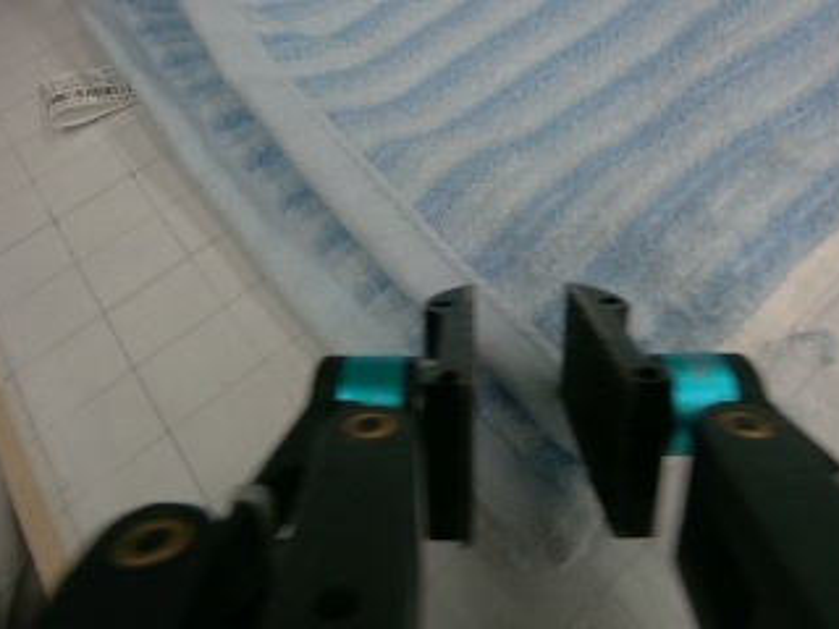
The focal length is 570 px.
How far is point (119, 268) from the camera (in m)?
0.14
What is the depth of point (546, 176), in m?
0.14
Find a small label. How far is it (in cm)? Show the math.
Location: (87, 93)
Edges: (42, 110), (126, 82)
Span in the image = √((126 − 42)² + (110 − 82)²) = 89 px
Real span ≈ 2.7 cm
Depth = focal length × real span ÷ span in the image = 570 × 2.7 ÷ 89 = 17.3 cm
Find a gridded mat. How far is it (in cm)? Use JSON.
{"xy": [153, 326], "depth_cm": 13.3}
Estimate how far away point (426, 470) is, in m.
0.07
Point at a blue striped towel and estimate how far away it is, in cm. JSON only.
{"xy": [638, 145], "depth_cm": 14.3}
